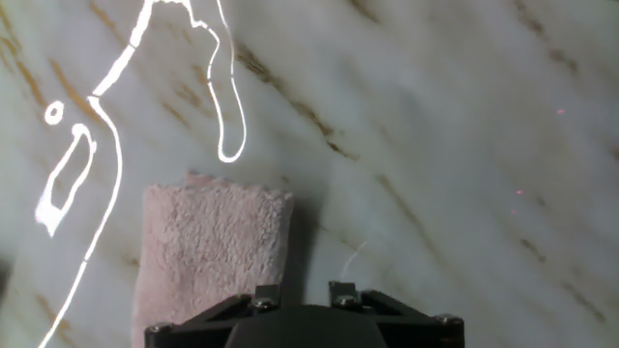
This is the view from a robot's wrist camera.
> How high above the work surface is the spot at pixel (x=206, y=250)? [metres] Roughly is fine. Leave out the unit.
0.04
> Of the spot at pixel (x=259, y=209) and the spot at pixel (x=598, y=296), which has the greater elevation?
spot at pixel (x=259, y=209)
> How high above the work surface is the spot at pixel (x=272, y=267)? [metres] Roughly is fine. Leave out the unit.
0.03
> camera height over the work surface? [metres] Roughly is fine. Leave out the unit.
0.34
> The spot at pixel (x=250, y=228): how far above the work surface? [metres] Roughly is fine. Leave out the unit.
0.04
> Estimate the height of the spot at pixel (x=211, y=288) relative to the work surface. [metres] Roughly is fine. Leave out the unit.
0.04
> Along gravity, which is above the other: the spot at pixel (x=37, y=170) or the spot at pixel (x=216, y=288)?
spot at pixel (x=216, y=288)
